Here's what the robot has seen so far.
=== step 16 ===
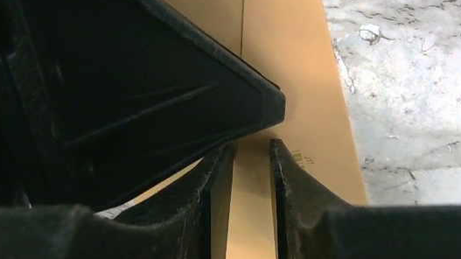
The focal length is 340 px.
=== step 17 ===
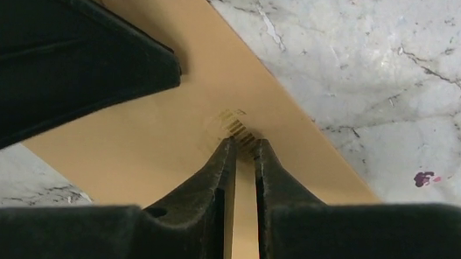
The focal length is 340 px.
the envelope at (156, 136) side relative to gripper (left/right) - left
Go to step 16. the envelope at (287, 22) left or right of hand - right
